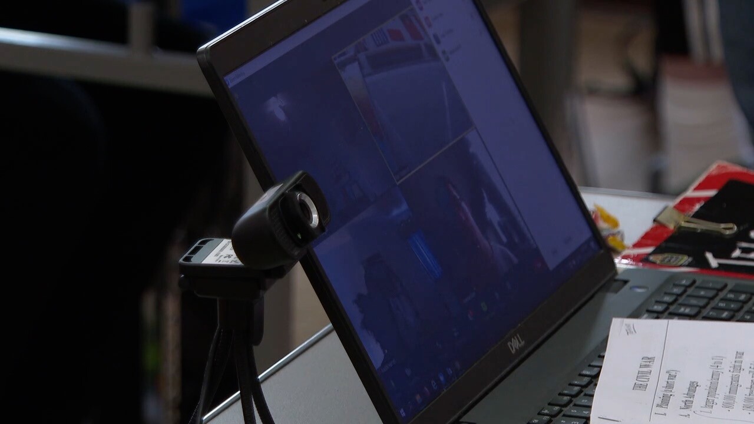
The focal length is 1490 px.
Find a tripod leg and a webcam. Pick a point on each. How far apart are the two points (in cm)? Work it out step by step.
Tripod leg: pixel (212, 371), depth ≈ 95.4 cm
Webcam: pixel (281, 223), depth ≈ 88.9 cm
Difference in the image plane ≈ 10.7 cm
Depth difference = 95.4 - 88.9 = 6.5 cm
Distance = √(difference in the image plane² + depth difference²) = √(10.7² + 6.5²) = 12.5 cm
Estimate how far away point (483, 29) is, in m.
1.16
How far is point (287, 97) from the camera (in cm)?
96.5
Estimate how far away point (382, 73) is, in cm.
103.6
